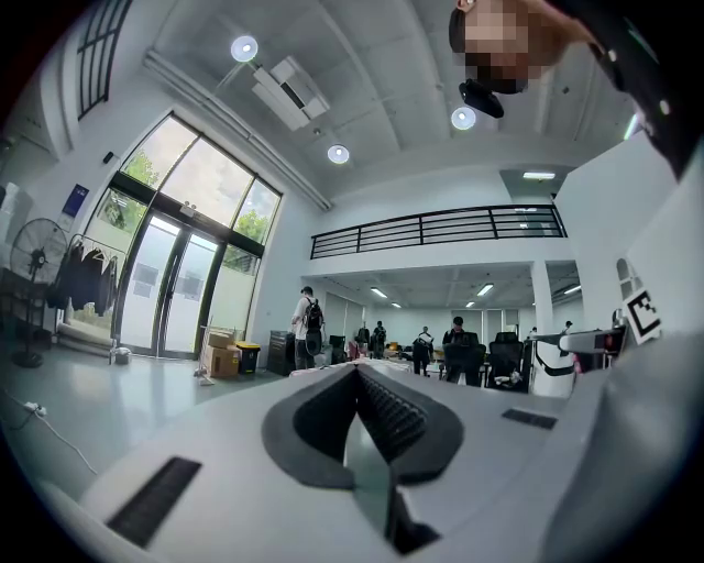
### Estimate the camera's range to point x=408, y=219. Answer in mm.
Roughly 3640 mm.

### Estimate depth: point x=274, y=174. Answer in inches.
The camera is 145.3 in from point x=274, y=174.

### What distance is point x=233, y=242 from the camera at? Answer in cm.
It's roughly 312.1 cm from the lens.

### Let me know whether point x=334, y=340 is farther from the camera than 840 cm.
No.

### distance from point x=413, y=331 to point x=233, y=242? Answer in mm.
My estimate is 6701 mm.

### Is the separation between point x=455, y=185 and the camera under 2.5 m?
No.

